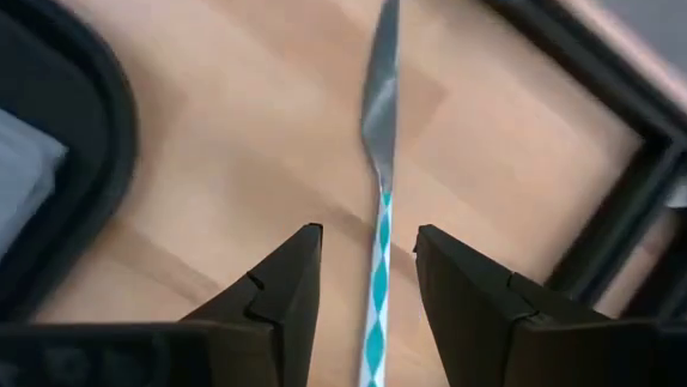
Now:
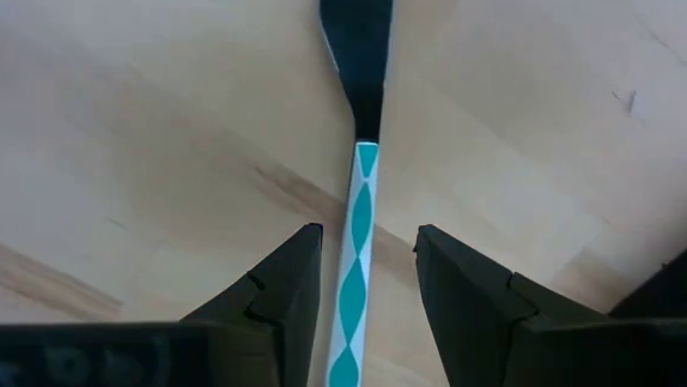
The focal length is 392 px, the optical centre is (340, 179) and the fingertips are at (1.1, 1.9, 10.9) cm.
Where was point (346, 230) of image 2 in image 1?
[375, 245]
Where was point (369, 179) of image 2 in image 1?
[387, 210]
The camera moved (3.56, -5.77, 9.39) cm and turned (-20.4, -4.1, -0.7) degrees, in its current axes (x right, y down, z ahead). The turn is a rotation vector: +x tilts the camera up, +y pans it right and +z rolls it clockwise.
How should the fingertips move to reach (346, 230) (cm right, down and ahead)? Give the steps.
In image 1: (375, 245)
Lens distortion: small
Without the rotation = (375, 245) rotated by (20.4, 4.1, 0.7) degrees = (404, 104)
Shift in y = 104 - 230 = -126 px
Pixels from centre = 104 - 179 = -75 px
Depth = (focal length · move down - pixels from centre · move ahead) / shift = (392 · (-5.77) - (-75) · 9.39) / (-126) = (-2261.84 - (-704.25)) / (-126) = -1557.59 / (-126) = 12.4 cm
Right of the camera = (x - centre x) · depth / focal length = (346 - 340) · 12.4 / 392 = 0.2 cm
Down from the camera = (y - centre y) · depth / focal length = (230 - 179) · 12.4 / 392 = 1.6 cm
From the fingertips = (right, down, depth) - fingertips = (0.2, 1.6, 12.4) - (1.1, 1.9, 10.9) = (-0.9, -0.3, 1.5) cm
Would closing now pinch that exact spot? maybe
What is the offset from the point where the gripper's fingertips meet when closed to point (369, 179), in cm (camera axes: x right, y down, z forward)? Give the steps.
In image 1: (387, 210)
Lens distortion: small
Without the rotation = (387, 210) rotated by (20.4, 4.1, 0.7) degrees = (419, 68)
Shift in y = 68 - 179 = -111 px
Pixels from centre = 68 - 179 = -111 px
Depth = (focal length · move down - pixels from centre · move ahead) / shift = (392 · (-5.77) - (-111) · 9.39) / (-111) = (-2261.84 - (-1042.29)) / (-111) = -1219.55 / (-111) = 11.0 cm
Right of the camera = (x - centre x) · depth / focal length = (369 - 340) · 11.0 / 392 = 0.8 cm
Down from the camera = (y - centre y) · depth / focal length = (179 - 179) · 11.0 / 392 = 0.0 cm
From the fingertips = (right, down, depth) - fingertips = (0.8, 0.0, 11.0) - (1.1, 1.9, 10.9) = (-0.3, -1.9, 0.1) cm
Would closing now pinch that exact spot? maybe
